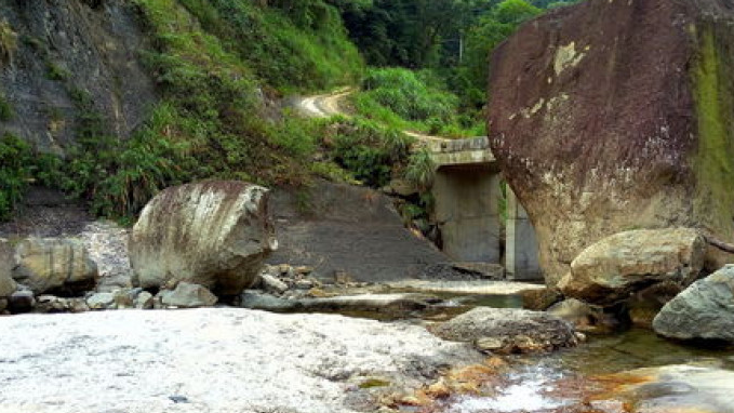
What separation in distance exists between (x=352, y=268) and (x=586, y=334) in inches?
348

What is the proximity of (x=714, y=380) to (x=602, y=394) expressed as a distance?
914mm

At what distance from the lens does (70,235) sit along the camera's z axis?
15942mm

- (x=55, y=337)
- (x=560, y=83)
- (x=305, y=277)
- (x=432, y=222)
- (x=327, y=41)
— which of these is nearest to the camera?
(x=55, y=337)

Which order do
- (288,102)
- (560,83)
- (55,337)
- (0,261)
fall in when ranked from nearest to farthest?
(55,337) → (0,261) → (560,83) → (288,102)

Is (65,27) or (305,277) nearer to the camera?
(305,277)

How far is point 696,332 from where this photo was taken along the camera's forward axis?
8333 mm

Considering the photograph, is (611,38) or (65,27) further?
(65,27)

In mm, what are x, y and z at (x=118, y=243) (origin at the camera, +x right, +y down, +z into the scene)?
(-5199, 786, 15785)

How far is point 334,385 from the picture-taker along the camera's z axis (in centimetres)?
583

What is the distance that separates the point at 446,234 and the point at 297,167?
5.82 m

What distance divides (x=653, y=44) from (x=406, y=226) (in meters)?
11.6

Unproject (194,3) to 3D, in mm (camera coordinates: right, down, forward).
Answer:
(-6542, -7674, 28753)

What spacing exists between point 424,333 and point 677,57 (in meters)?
6.08

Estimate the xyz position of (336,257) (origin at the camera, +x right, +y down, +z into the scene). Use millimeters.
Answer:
(-721, 1234, 17897)

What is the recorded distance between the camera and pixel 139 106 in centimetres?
2018

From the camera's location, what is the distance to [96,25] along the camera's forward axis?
20564mm

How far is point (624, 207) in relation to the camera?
36.9 ft

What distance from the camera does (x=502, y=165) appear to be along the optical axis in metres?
13.7

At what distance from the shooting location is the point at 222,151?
20.6 metres

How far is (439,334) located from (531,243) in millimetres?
15252

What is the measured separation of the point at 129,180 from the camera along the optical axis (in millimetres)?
17533

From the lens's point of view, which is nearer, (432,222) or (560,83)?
(560,83)
